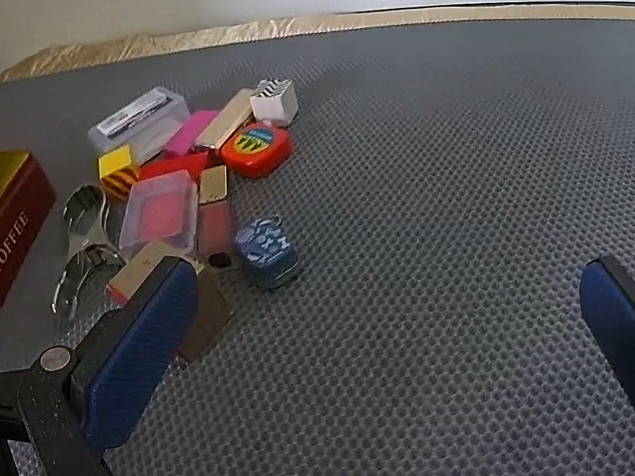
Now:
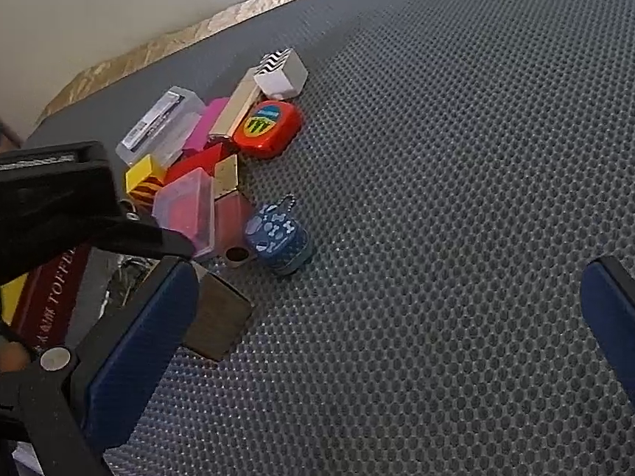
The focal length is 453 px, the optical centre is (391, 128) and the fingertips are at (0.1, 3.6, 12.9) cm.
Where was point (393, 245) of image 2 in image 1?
[381, 276]
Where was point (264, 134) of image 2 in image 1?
[255, 153]
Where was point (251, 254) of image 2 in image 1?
[235, 263]
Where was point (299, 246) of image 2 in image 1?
[291, 262]
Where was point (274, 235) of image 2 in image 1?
[268, 248]
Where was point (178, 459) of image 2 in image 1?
[152, 461]
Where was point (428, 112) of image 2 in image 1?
[417, 166]
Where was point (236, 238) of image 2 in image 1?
[222, 244]
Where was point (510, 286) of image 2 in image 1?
[487, 332]
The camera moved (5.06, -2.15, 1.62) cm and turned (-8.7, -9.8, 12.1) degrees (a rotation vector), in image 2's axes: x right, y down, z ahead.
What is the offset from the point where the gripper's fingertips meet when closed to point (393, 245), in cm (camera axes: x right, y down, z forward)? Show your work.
In image 1: (381, 276)
Lens distortion: small
With the camera's turn undone = (381, 276) rotated by (8.7, 9.8, -12.1) degrees = (481, 196)
Shift in x = 481 - 393 = 88 px
Pixels from centre = 481 - 391 = 90 px
Depth = (focal length * move right - pixels from centre * move ahead) / shift = (453 * 5.06 - 90 * 1.62) / 88 = (2292.18 - 145.8) / 88 = 2146.38 / 88 = 24.4 cm
Right of the camera = (x - centre x) * depth / focal length = (393 - 391) * 24.4 / 453 = 0.1 cm
Down from the camera = (y - centre y) * depth / focal length = (245 - 128) * 24.4 / 453 = 6.3 cm
Offset = (right, down, depth) - fingertips = (0.1, 6.3, 24.4) - (0.1, 3.6, 12.9) = (0.0, 2.7, 11.5) cm
Is that point where the fingertips would close? no
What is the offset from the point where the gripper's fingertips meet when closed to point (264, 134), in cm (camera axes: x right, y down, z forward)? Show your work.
In image 1: (255, 153)
Lens distortion: small
With the camera's turn undone = (255, 153) rotated by (8.7, 9.8, -12.1) degrees = (337, 104)
Shift in x = 337 - 264 = 73 px
Pixels from centre = 337 - 391 = -54 px
Depth = (focal length * move right - pixels from centre * move ahead) / shift = (453 * 5.06 - (-54) * 1.62) / 73 = (2292.18 - (-87.48)) / 73 = 2379.66 / 73 = 32.6 cm
Right of the camera: about -9.4 cm
Down from the camera: about 0.4 cm
Offset = (right, down, depth) - fingertips = (-9.4, 0.4, 32.6) - (0.1, 3.6, 12.9) = (-9.5, -3.2, 19.7) cm
Is that point where the fingertips would close? no
